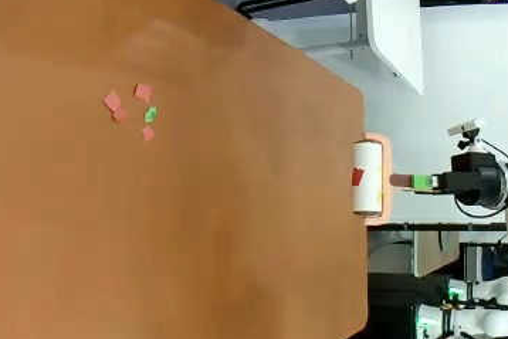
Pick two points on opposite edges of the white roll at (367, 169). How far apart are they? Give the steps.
Physical size ≈ 10.4 cm
Endpoints: (367, 142), (367, 214)
Apparent size = 214 - 142 = 72 px
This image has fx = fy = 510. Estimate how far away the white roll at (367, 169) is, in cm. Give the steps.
Distance = focal length * physical size / apparent size = 510 * 10.4 / 72 = 73.7 cm
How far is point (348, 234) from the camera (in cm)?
114.6
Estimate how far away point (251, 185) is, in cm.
75.9
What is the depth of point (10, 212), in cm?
38.2
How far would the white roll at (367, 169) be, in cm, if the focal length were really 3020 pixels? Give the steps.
Distance = focal length * physical size / apparent size = 3020 * 10.4 / 72 = 436.2 cm
